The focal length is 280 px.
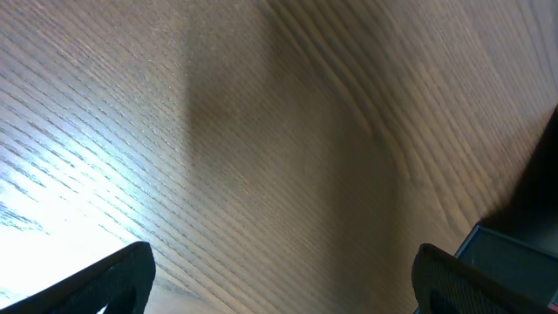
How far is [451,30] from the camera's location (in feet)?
0.814

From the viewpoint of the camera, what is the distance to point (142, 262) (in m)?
0.089

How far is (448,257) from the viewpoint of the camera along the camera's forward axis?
79 millimetres

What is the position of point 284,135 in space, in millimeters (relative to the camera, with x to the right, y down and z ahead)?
(2, -16, 211)

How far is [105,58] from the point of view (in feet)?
0.542

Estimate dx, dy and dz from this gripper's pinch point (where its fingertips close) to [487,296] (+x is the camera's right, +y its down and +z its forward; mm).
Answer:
(46, -3, -34)

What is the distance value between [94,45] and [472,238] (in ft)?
1.210

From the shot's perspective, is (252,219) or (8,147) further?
(252,219)

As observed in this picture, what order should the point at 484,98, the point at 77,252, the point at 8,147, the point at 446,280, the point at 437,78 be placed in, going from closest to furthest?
the point at 446,280
the point at 8,147
the point at 77,252
the point at 437,78
the point at 484,98

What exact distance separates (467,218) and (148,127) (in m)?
0.314

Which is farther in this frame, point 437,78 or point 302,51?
point 437,78

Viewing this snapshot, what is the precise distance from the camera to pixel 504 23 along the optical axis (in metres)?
0.268

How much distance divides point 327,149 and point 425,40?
0.420ft

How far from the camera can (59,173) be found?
167 millimetres

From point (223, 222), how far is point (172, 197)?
4.1 centimetres

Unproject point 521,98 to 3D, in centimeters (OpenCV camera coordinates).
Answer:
(25.2, -6.1, 29.4)

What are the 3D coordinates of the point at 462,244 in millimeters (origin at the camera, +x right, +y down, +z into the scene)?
(191, 92, 297)

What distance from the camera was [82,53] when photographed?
0.528ft

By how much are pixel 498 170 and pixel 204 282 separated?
31.2 cm

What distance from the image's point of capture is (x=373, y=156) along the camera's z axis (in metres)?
0.241

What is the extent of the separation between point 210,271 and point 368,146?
0.159 m

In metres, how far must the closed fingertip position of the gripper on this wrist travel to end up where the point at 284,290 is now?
0.157

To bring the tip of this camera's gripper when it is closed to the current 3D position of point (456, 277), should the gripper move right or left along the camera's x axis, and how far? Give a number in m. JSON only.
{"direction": "right", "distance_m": 0.046}

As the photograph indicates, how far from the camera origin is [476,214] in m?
0.299

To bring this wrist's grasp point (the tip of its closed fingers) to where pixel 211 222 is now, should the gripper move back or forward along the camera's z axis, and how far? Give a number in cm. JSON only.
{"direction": "forward", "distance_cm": 10.8}

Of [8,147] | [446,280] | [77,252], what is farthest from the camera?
[77,252]

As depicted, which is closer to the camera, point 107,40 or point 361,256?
point 107,40
